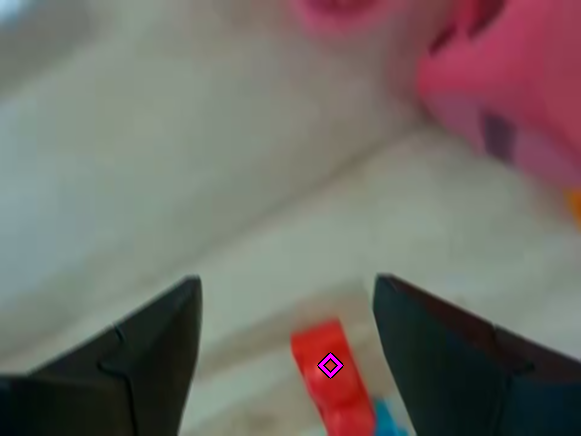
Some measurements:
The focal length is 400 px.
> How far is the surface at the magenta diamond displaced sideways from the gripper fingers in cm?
3.0 centimetres right
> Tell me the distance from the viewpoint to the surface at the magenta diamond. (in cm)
20.6 centimetres
